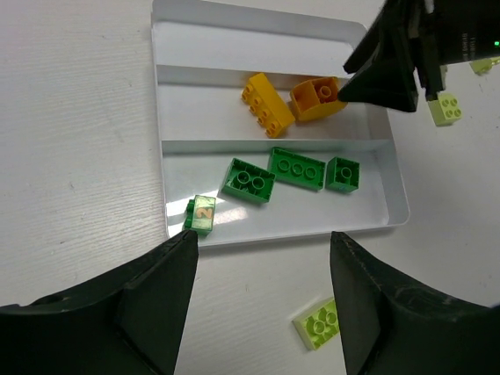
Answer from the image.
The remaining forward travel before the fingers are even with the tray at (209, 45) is 30.6 centimeters.
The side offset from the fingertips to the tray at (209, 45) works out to 7.2 centimeters to the left.
